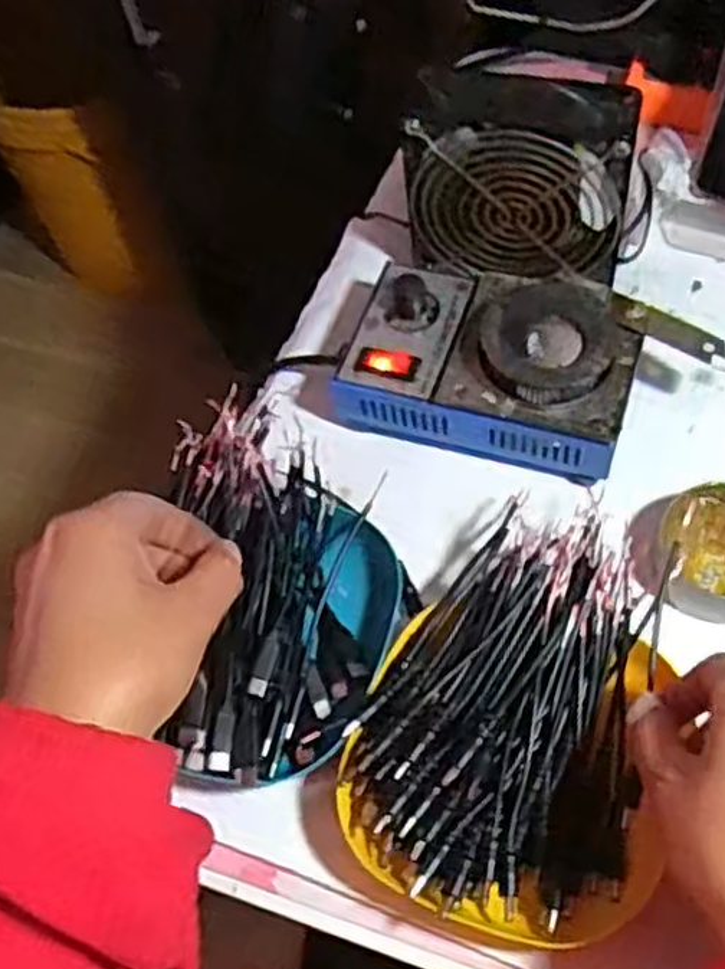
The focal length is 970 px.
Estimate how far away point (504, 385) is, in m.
0.487
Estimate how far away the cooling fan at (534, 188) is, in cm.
52.4
